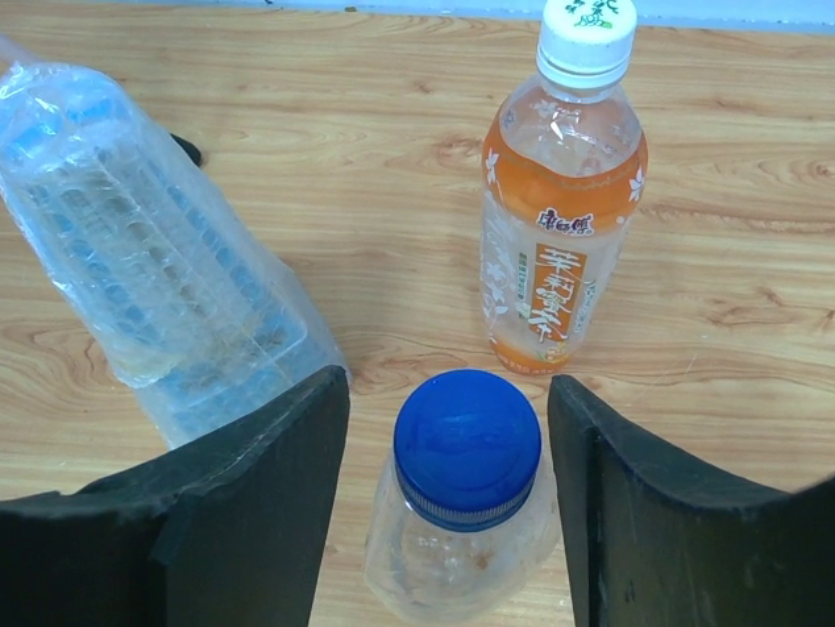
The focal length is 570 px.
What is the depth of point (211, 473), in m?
0.080
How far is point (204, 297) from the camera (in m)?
0.233
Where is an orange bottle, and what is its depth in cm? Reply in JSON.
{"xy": [565, 150], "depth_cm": 20.1}
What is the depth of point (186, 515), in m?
0.067
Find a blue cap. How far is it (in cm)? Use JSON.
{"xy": [468, 428], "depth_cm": 11.1}
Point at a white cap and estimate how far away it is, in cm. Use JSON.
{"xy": [584, 49], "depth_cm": 17.2}
